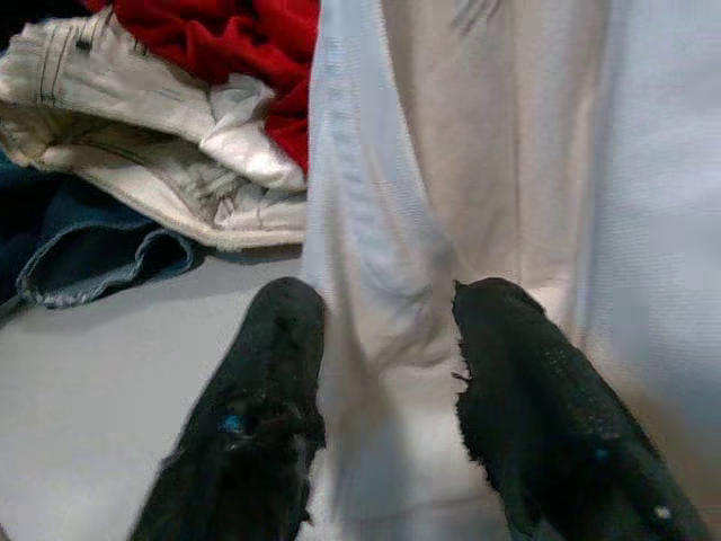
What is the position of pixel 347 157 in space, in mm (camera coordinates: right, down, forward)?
(-2, -27, 105)

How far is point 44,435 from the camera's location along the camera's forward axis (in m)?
0.207

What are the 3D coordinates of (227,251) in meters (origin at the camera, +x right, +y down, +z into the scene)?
(-0.089, -0.014, 0.308)

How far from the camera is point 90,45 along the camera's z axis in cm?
27.5

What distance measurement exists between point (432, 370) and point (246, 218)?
211mm

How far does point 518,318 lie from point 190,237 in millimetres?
253

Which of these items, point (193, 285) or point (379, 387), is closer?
point (379, 387)

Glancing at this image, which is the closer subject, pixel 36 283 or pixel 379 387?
pixel 379 387

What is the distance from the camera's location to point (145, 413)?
20.6 centimetres

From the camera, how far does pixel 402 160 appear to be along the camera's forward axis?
102 millimetres

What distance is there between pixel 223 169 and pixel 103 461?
0.194 meters

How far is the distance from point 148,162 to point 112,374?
14.9cm

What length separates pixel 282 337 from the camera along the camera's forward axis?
0.247ft

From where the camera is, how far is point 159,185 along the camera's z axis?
11.77 inches

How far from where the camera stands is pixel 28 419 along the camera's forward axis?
0.712ft

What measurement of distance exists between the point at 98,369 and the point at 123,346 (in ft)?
0.054

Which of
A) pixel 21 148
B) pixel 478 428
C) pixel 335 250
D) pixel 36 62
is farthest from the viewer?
pixel 21 148

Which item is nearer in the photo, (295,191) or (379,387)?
(379,387)

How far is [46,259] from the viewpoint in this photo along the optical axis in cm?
28.4

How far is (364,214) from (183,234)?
0.223 meters

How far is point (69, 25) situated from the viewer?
272mm

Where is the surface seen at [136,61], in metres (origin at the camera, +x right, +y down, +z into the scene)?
(-0.142, -0.137, 0.289)

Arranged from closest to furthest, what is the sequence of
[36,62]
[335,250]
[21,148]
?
[335,250], [36,62], [21,148]
